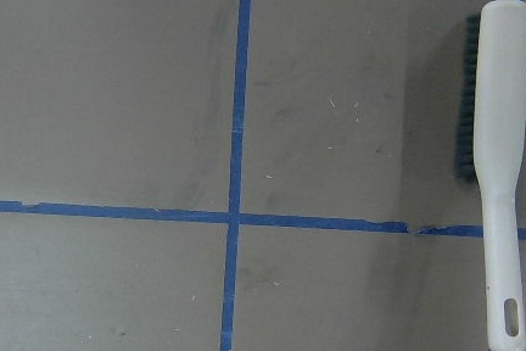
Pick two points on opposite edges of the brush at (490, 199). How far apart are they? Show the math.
True size ≈ 26.2 cm
Opposite edges: (488, 342), (494, 1)
Size in pixels = sqrt((494 - 488)^2 + (342 - 1)^2) = 341 px
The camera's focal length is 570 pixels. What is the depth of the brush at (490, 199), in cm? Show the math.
Distance = focal length * true size / size in pixels = 570 * 26.2 / 341 = 43.8 cm
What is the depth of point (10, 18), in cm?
49.9
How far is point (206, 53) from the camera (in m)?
0.496
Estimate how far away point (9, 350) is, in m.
0.509
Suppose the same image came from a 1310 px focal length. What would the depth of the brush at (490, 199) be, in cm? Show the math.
Distance = focal length * true size / size in pixels = 1310 * 26.2 / 341 = 100.7 cm
